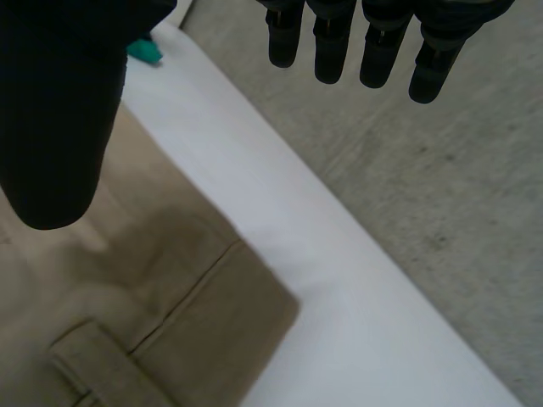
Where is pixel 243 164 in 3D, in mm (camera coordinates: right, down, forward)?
(-34, -47, 444)

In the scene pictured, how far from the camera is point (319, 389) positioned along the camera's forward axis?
0.24 metres

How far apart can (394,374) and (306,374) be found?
11.2 centimetres

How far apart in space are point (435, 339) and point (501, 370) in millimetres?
114

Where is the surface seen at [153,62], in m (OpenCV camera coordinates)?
(-0.178, -0.216, 0.517)

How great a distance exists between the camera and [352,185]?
56.9 cm

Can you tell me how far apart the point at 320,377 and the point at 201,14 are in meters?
0.84

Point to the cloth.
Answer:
(127, 296)

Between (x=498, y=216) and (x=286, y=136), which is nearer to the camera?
(x=498, y=216)

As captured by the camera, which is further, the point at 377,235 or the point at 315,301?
the point at 377,235

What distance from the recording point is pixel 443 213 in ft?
1.58

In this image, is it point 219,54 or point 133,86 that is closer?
point 133,86

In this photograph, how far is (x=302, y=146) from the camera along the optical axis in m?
0.63

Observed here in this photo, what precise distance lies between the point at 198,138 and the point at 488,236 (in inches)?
16.00

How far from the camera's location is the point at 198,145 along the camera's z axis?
0.41m

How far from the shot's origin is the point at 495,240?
443 millimetres

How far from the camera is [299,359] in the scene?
25.1 cm

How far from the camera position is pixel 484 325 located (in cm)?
44.8
